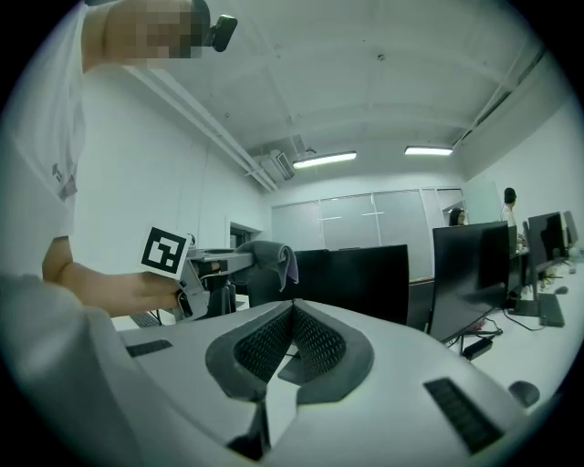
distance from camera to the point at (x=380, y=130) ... 2.3 m
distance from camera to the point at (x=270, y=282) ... 0.5 m
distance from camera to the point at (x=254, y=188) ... 3.1 m
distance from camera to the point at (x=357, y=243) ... 2.7 m
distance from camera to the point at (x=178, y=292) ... 0.2 m
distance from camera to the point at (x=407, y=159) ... 2.5 m
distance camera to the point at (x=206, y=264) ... 0.2 m
